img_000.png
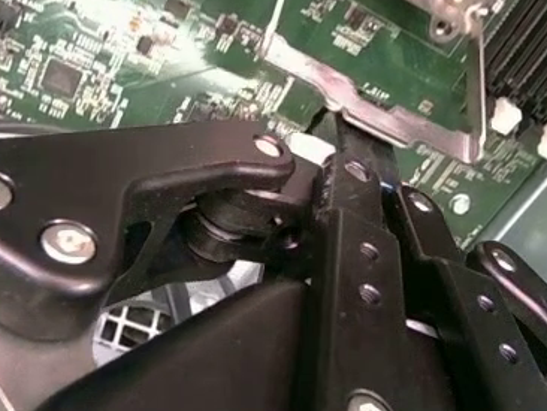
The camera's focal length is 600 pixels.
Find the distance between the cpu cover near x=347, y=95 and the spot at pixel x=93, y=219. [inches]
3.8 inches
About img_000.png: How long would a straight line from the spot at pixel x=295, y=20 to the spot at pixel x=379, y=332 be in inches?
5.1 inches
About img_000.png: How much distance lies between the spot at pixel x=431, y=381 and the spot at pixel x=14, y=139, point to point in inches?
2.6 inches
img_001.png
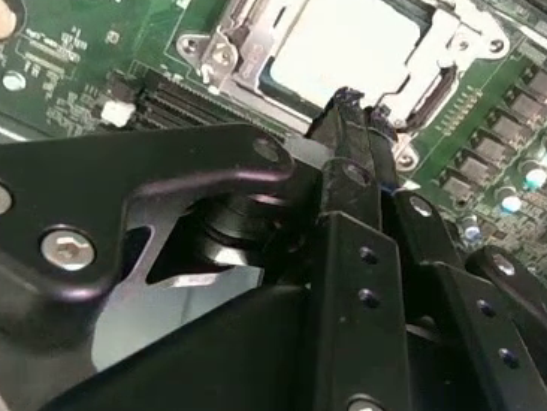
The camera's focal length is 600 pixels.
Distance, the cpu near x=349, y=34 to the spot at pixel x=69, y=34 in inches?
3.9 inches
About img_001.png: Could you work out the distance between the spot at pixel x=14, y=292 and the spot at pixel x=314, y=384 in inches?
1.4 inches
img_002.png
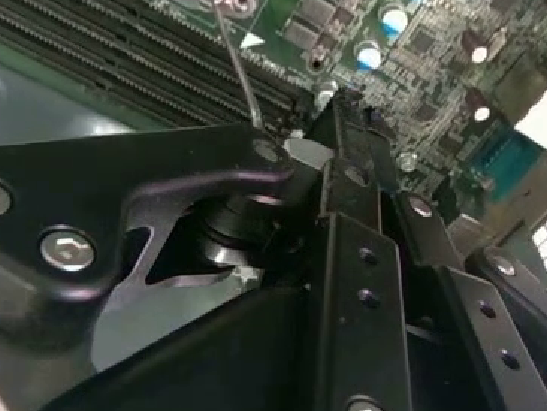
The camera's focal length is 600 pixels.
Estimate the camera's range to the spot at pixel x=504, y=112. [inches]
8.0 inches
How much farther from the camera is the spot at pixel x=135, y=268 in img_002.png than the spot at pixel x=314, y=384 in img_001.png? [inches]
1.1 inches
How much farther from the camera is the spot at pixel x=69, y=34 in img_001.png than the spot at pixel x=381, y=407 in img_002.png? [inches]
5.8 inches
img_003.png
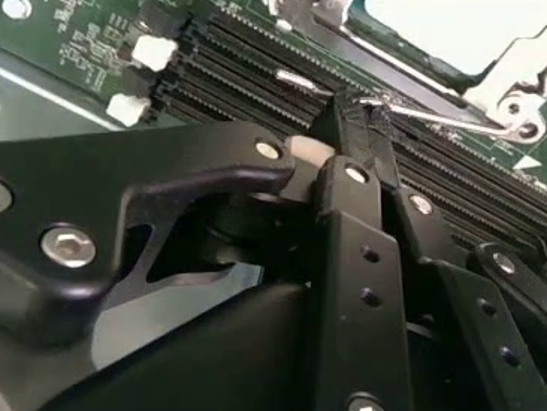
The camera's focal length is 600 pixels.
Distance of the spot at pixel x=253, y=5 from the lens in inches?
6.3 inches
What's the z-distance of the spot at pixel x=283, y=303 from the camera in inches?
3.4 inches
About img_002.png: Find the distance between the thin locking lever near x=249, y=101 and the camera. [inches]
8.1 inches
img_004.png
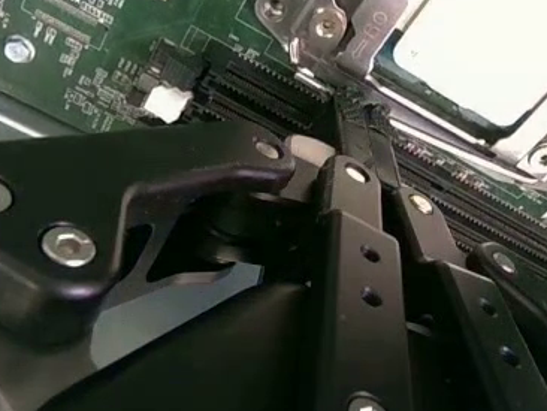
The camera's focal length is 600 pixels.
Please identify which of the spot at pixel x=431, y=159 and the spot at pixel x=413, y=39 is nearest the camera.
the spot at pixel x=413, y=39
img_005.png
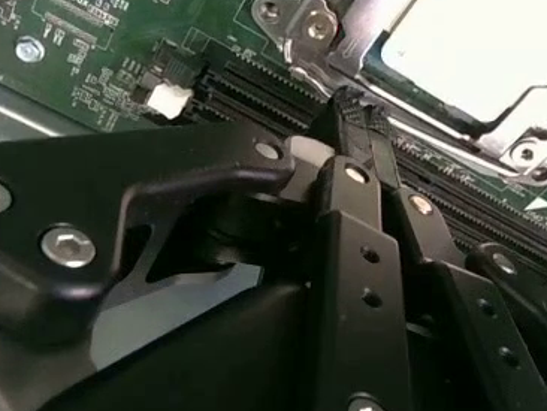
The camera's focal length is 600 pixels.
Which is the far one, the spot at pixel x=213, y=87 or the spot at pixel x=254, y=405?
the spot at pixel x=213, y=87
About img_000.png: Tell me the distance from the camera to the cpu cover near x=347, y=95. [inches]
6.2 inches
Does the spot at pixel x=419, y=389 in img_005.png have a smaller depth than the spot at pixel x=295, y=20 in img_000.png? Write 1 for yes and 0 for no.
1
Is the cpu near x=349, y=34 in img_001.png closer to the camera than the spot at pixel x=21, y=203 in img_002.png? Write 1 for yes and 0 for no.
0
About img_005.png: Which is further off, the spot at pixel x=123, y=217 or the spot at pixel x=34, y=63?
the spot at pixel x=34, y=63
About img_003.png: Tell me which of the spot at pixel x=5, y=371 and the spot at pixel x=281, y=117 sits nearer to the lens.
the spot at pixel x=5, y=371
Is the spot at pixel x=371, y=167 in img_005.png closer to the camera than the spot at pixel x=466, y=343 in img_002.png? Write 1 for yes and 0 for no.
0
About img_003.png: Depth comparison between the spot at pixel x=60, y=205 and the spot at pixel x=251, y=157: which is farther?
the spot at pixel x=251, y=157
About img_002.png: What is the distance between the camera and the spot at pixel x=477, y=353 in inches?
3.2 inches
